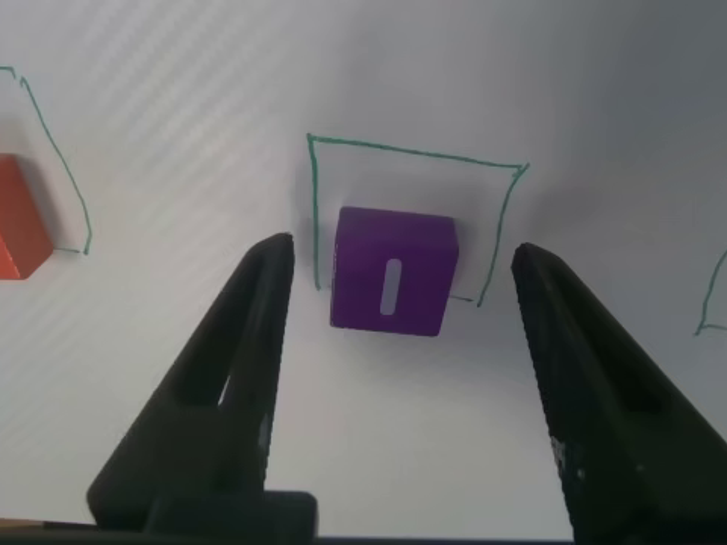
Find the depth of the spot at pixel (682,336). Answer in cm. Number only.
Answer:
14.8
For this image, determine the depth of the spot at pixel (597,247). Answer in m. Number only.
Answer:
0.132
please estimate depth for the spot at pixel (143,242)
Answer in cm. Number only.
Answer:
13.8
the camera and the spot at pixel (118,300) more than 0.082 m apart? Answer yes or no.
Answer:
Yes
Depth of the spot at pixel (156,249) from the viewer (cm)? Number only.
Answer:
13.9
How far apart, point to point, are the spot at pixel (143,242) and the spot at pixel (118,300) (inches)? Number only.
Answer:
1.0
